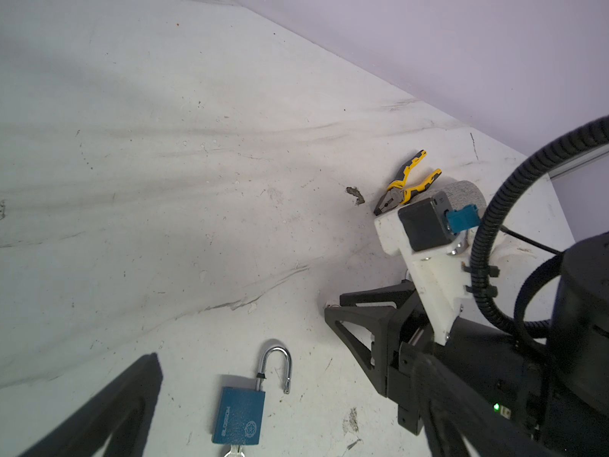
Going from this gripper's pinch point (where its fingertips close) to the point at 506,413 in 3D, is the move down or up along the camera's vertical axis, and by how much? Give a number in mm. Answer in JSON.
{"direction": "down", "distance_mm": 50}

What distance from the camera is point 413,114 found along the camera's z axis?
510 mm

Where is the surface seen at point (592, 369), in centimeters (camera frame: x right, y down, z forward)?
(13.0, 6.0, 12.5)

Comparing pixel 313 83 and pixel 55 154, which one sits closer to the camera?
pixel 55 154

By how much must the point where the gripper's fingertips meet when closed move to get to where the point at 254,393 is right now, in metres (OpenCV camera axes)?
(-0.036, 0.079, 0.120)

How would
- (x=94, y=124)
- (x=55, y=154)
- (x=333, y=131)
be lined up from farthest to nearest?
1. (x=333, y=131)
2. (x=94, y=124)
3. (x=55, y=154)

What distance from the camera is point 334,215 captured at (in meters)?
0.335

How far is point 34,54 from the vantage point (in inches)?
9.57

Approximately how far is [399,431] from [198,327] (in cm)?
22.6

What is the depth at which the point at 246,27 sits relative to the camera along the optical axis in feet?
1.294

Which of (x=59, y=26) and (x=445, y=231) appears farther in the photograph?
(x=59, y=26)

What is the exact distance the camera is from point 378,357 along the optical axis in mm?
205

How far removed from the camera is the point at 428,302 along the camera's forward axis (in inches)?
7.18

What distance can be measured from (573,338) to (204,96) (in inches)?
14.71

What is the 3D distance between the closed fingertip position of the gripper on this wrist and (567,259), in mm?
142

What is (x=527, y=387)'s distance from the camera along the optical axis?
0.155 metres

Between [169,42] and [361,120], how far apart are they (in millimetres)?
297

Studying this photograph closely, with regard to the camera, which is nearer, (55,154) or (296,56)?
(55,154)

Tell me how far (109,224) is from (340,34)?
47.7 centimetres

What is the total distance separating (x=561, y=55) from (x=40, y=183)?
78.5cm

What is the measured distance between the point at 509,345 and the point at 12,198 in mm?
382

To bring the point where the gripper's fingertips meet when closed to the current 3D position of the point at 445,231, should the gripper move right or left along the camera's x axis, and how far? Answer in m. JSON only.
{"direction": "right", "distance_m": 0.096}

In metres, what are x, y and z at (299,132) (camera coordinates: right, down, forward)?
(-0.008, -0.127, 0.362)

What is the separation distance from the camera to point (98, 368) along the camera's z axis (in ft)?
0.609

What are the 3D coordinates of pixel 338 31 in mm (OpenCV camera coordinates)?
(61, -335, 466)

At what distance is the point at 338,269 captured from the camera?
0.309 m

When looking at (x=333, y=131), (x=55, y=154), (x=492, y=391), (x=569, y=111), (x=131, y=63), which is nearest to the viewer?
(x=492, y=391)
